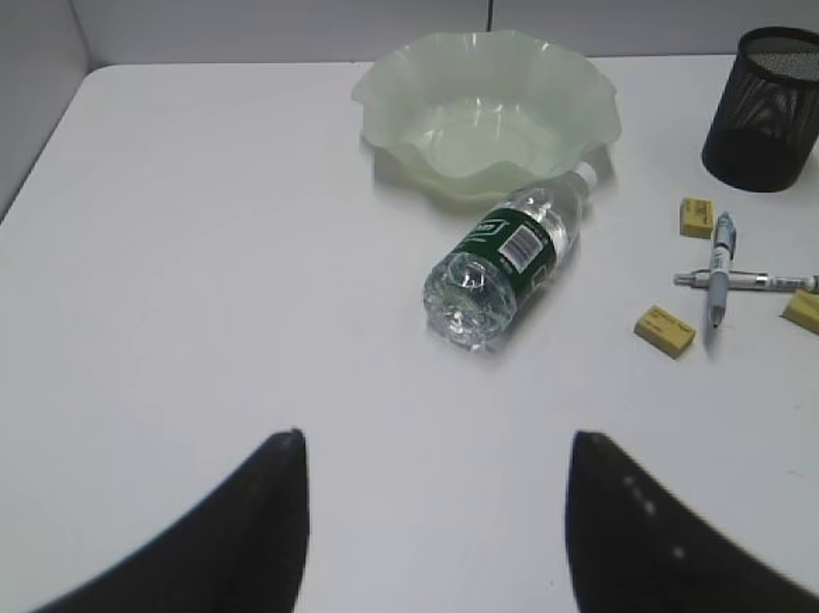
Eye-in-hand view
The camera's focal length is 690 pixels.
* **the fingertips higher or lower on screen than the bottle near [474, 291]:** lower
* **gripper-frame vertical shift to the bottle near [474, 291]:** down: 7.3cm
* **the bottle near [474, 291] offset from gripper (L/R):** right: 2.8cm
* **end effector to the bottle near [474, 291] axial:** 29.3cm
